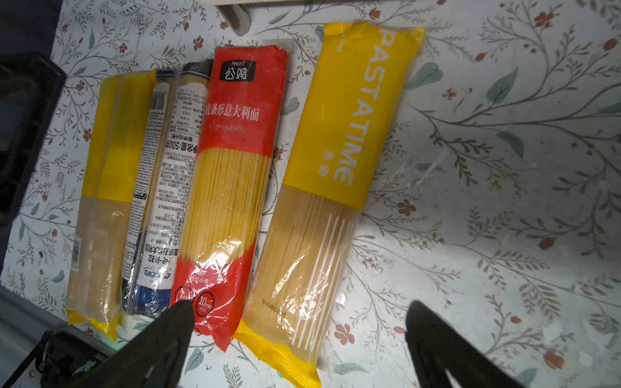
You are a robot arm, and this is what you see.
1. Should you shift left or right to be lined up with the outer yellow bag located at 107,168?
left
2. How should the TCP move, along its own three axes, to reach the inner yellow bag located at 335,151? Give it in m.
0.033 m right, 0.031 m up and 0.117 m forward
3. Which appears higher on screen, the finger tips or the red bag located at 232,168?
the red bag located at 232,168
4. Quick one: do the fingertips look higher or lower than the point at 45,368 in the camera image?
higher
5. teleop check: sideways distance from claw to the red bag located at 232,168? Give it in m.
0.064 m left
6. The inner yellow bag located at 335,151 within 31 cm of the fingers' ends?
yep
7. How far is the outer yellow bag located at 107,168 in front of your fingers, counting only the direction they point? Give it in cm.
17.8 cm
